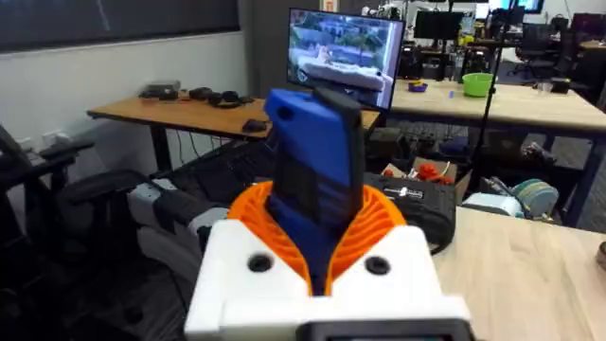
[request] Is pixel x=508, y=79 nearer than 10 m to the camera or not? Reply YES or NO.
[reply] YES
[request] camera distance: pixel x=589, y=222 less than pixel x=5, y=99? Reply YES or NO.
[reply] NO
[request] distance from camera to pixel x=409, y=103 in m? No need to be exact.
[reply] 2.3
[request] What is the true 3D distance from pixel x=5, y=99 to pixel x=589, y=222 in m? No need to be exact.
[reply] 3.7
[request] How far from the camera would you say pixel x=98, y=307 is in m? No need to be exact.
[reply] 1.9
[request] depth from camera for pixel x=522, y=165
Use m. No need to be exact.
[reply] 2.1
